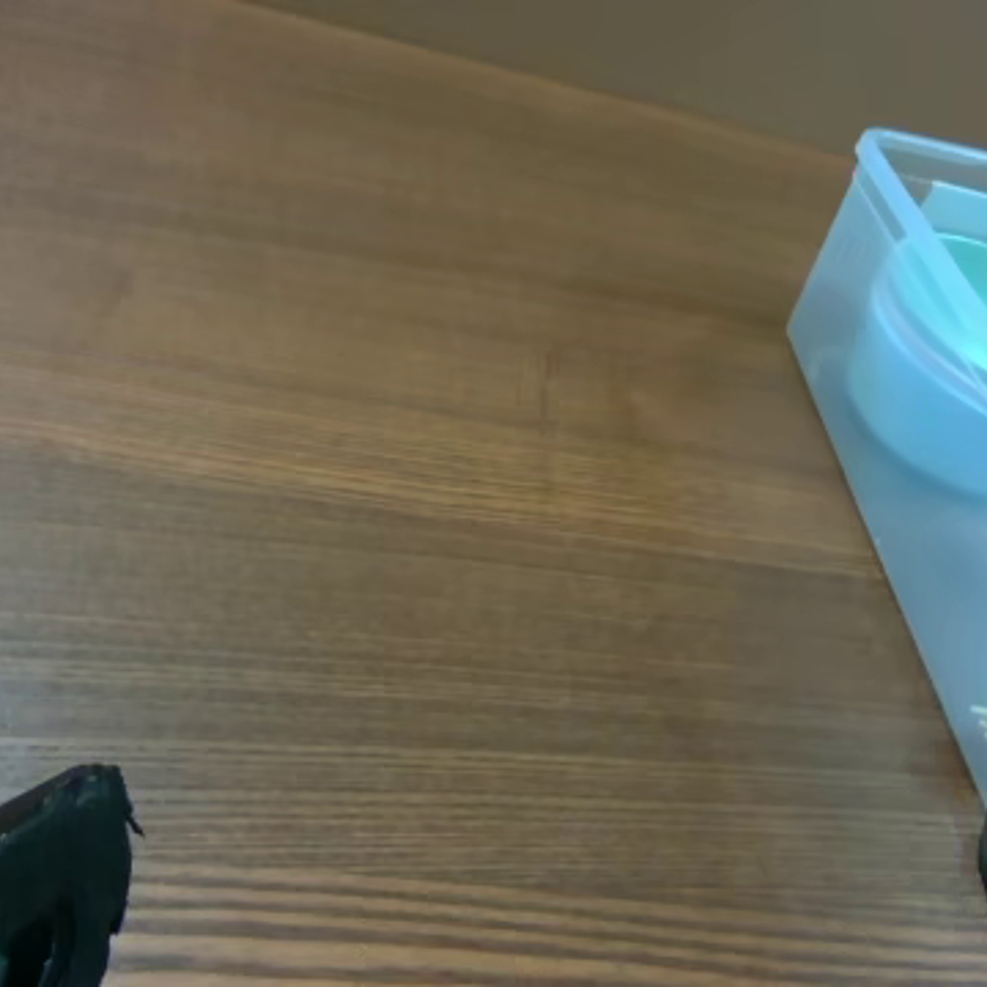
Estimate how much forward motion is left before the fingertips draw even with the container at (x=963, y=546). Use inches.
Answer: 7.2 inches
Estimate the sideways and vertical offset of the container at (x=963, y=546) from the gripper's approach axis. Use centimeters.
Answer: 13.2 centimeters right and 7.1 centimeters down
